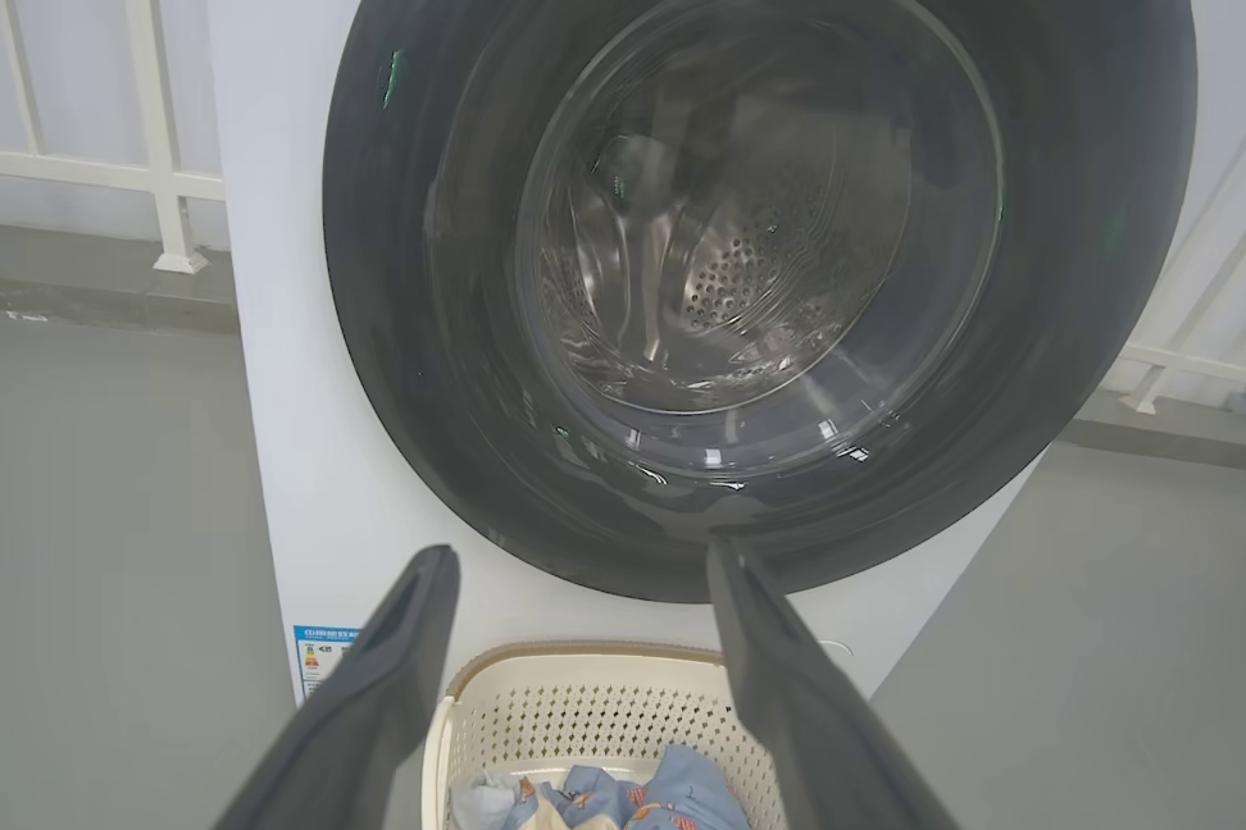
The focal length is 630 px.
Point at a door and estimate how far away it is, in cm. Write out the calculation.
Pixel: (398, 319)
Edges: (335, 301), (1146, 301)
Apparent size = 1146 - 335 = 811 px
Physical size ≈ 47.4 cm
Distance from the camera = focal length * physical size / apparent size = 630 * 47.4 / 811 = 36.8 cm
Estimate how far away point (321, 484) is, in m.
0.43
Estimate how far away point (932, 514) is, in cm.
46.0
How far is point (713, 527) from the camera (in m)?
0.46
